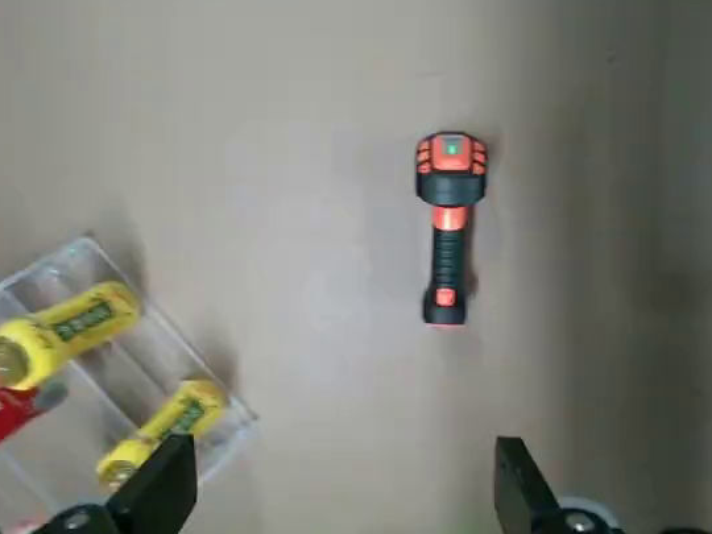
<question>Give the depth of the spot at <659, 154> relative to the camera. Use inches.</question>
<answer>20.7 inches</answer>
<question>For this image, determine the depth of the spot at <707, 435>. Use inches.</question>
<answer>23.0 inches</answer>
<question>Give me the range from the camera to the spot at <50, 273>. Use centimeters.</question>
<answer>64.8 centimeters</answer>
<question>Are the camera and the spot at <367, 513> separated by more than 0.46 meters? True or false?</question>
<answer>true</answer>
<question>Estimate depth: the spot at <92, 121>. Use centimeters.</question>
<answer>60.2 centimeters</answer>
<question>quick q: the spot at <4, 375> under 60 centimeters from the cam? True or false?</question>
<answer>true</answer>
